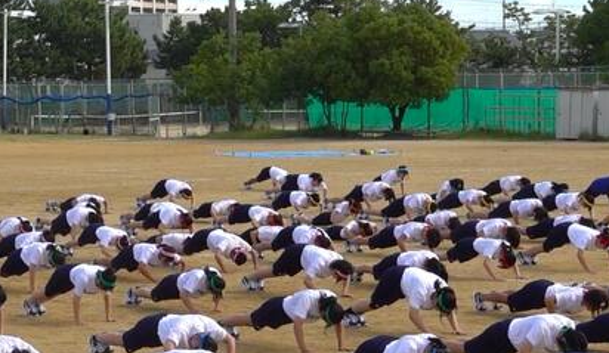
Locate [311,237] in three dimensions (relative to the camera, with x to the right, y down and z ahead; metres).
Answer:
(0.10, 0.90, 22.99)

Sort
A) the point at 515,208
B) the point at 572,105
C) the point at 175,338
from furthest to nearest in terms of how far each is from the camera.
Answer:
the point at 572,105 > the point at 515,208 > the point at 175,338

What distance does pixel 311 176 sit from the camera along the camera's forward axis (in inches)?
1333

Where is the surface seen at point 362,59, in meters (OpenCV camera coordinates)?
(2.82, -5.70, 75.98)

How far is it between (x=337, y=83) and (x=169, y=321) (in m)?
61.5

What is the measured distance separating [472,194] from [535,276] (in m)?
6.98

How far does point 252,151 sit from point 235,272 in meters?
38.4

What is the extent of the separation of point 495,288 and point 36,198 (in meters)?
18.2

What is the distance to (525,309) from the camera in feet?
62.5

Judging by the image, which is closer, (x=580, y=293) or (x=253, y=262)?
(x=580, y=293)

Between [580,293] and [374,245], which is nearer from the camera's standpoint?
[580,293]

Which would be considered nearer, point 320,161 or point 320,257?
point 320,257

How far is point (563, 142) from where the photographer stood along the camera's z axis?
2609 inches

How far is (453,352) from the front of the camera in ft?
50.2

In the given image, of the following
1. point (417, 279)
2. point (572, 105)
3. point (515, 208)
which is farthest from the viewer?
point (572, 105)

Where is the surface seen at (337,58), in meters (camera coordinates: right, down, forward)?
(1.62, -5.83, 76.56)

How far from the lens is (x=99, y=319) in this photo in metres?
20.0

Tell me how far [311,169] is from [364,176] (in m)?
4.07

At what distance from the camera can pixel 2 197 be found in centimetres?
3864

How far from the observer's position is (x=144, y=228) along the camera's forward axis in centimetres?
2926

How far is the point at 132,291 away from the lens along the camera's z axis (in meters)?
21.2

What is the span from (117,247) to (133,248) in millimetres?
2408

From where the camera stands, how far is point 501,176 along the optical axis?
4415cm
